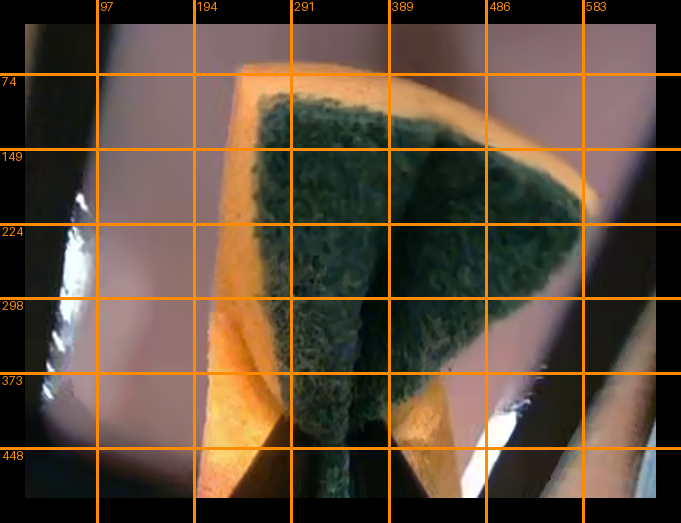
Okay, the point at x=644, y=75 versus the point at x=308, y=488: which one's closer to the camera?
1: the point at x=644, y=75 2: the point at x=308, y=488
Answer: 2
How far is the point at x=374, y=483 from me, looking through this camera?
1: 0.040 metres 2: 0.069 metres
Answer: 2
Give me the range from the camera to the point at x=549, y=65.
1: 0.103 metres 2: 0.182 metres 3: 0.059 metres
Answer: 2
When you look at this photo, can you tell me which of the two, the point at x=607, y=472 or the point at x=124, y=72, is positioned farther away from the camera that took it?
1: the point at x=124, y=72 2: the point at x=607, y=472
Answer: 2
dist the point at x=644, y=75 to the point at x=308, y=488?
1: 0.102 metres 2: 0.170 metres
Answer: 2
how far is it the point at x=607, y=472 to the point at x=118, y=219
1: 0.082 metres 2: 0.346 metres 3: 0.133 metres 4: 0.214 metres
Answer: 4
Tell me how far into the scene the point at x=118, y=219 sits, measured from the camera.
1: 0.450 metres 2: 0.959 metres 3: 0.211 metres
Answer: 3
